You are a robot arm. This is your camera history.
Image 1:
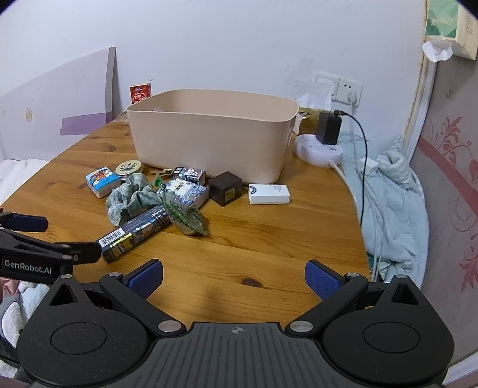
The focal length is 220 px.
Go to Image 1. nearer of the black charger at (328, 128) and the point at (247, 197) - the point at (247, 197)
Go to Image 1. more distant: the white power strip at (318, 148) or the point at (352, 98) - the point at (352, 98)
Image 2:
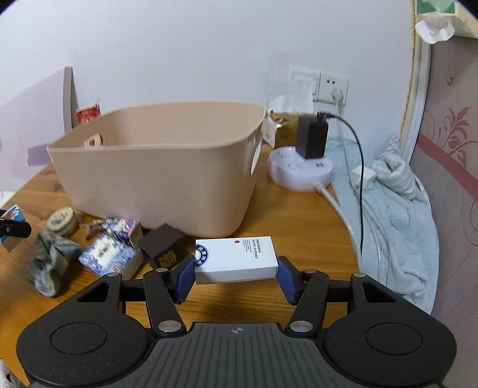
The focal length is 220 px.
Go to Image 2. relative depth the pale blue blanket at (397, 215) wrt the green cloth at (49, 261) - 23.2 centimeters
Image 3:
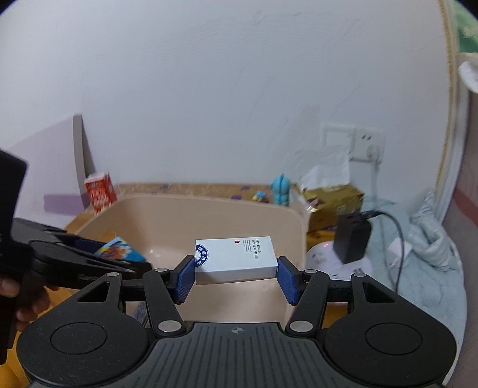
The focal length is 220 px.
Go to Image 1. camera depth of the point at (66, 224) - 27.8 centimeters
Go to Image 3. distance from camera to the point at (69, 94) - 57.3 centimeters
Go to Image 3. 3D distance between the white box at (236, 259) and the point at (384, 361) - 10.4 centimeters
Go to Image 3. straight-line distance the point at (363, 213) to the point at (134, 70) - 67.0 centimeters
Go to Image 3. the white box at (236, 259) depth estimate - 13.3 centimeters
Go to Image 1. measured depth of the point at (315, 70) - 60.7 centimeters
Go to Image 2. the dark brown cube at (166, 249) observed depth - 20.5 centimeters
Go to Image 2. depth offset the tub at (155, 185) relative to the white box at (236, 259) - 7.0 centimeters
